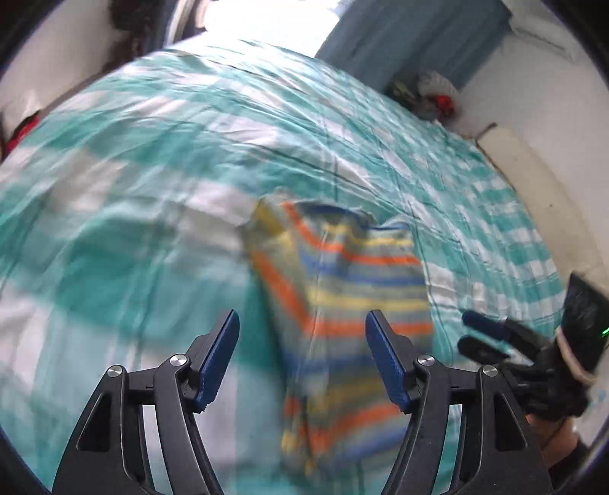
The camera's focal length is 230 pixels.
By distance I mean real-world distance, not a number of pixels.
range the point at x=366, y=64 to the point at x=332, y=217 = 211.4 cm
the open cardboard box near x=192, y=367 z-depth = not in frame
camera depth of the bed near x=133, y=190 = 17.9 cm
